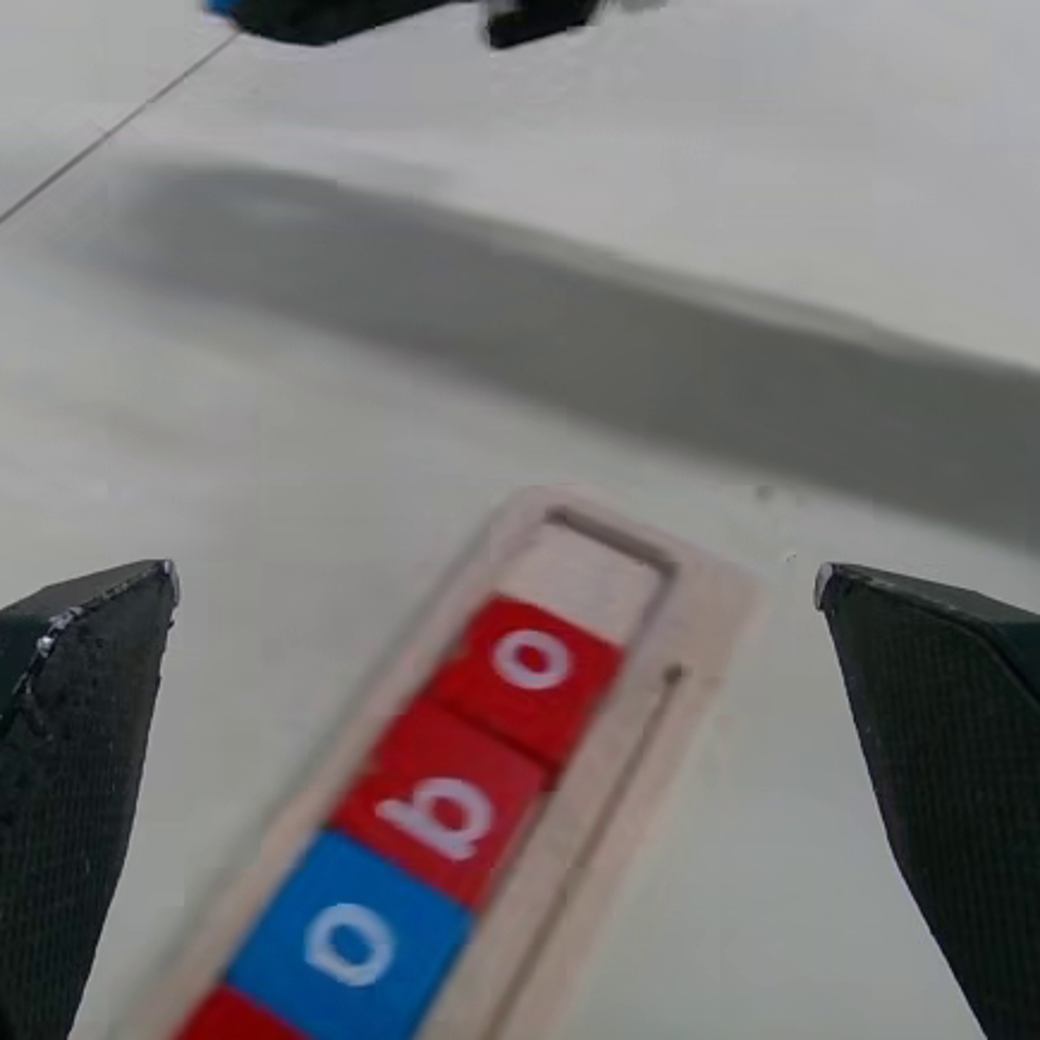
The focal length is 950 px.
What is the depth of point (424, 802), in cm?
17.6
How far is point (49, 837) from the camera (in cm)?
7.1
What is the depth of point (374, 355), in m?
0.256
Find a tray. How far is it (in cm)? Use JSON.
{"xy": [701, 670], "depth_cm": 20.1}
